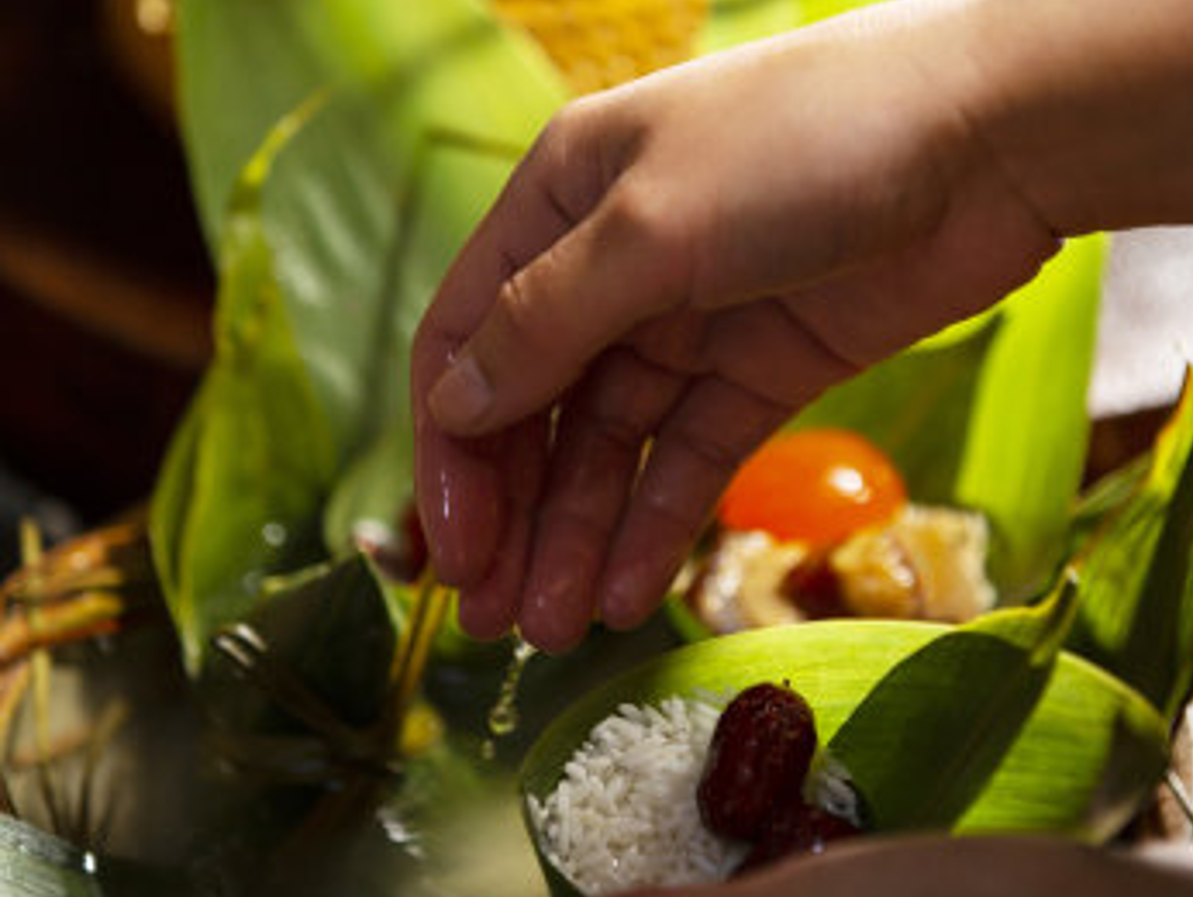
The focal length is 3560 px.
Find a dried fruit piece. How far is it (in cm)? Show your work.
Location: (756, 760)
Edges: (722, 836), (787, 688)
Span in the image = sqrt((787 - 722)^2 + (836 - 688)^2) = 162 px
Real span: about 3.2 cm
Depth = focal length * real span / span in the image = 3560 * 3.2 / 162 = 70.3 cm
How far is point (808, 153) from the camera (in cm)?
71.1
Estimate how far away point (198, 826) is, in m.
0.777
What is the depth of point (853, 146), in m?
0.713
